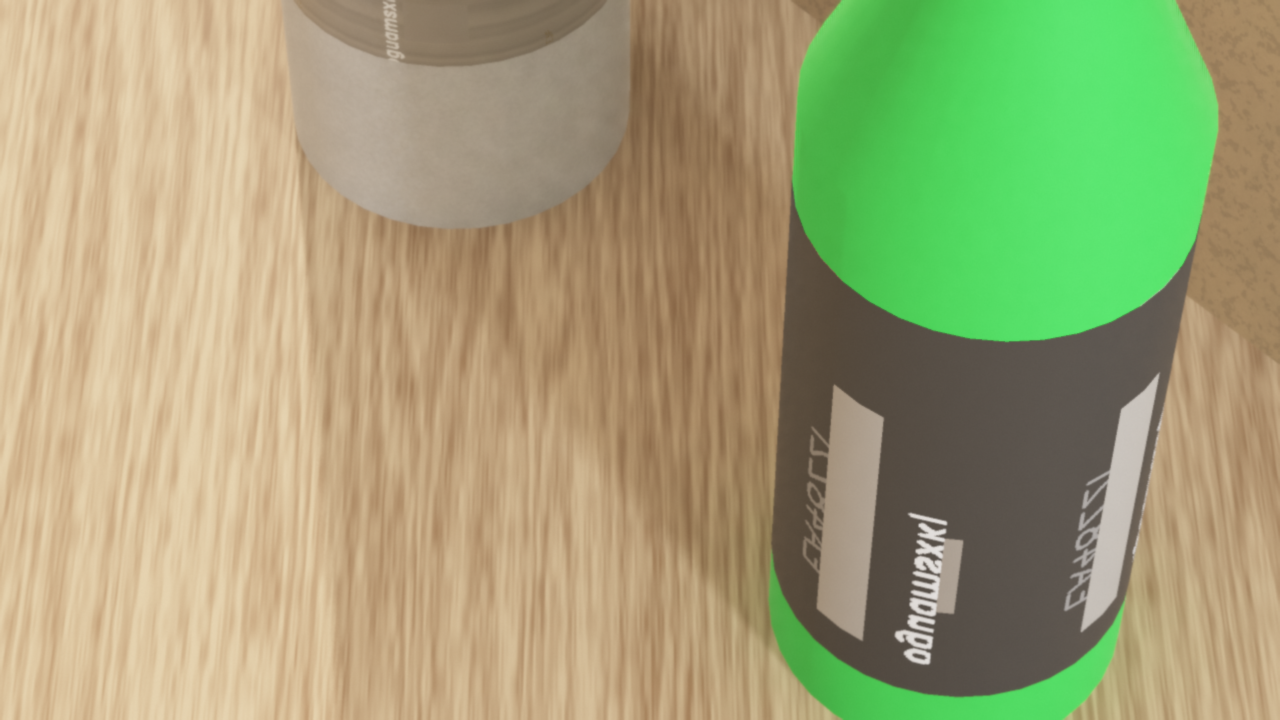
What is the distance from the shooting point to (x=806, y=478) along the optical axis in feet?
1.597

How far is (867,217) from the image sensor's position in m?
0.434

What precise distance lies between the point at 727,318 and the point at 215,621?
0.103 metres

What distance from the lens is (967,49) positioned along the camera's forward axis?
1.371 feet

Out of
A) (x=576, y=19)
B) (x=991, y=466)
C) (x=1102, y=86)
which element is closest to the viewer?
(x=1102, y=86)

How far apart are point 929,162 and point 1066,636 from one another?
0.339 ft

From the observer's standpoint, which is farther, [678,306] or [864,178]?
[678,306]

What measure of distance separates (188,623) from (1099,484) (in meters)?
0.149

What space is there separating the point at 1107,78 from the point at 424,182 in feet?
0.599

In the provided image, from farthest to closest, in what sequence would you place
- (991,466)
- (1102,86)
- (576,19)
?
(576,19) > (991,466) > (1102,86)

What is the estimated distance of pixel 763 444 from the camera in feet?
1.819

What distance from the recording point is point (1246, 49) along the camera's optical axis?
1.730ft

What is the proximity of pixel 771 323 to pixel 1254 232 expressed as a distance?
82 millimetres

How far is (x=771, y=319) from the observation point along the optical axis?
0.572m

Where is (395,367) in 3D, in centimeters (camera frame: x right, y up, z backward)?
(-4.1, -0.1, -56.5)

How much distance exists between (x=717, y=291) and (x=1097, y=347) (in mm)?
138

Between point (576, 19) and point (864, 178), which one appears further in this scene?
point (576, 19)

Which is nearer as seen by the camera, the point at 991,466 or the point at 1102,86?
the point at 1102,86

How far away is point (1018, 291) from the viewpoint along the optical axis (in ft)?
1.422

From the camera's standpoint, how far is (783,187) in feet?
1.938

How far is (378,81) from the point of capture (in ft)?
1.836

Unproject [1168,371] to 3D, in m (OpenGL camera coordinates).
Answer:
(0.074, -0.002, -0.472)

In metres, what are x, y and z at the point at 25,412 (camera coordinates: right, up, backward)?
(-0.102, -0.009, -0.558)
